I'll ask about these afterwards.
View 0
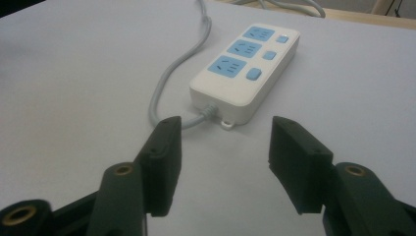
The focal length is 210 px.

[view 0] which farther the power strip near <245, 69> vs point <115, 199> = power strip near <245, 69>
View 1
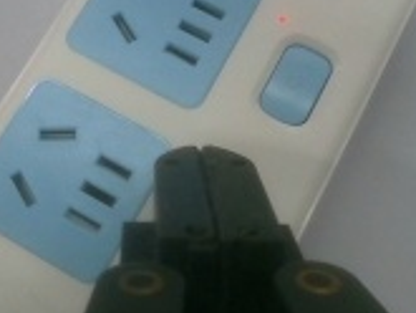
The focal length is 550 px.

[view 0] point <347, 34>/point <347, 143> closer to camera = point <347, 143>
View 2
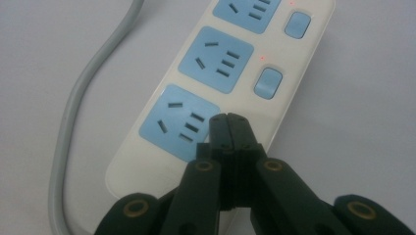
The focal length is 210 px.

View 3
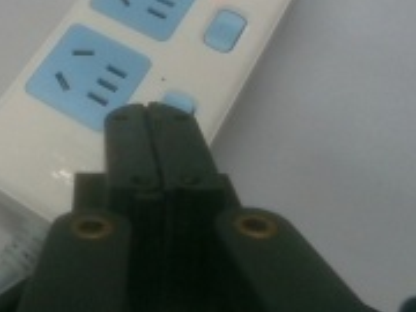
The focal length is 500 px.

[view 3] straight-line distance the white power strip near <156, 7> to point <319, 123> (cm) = 8
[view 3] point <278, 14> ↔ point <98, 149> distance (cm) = 9
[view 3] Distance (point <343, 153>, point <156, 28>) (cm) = 9
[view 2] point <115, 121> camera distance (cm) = 15
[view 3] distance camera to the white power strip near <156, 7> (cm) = 19
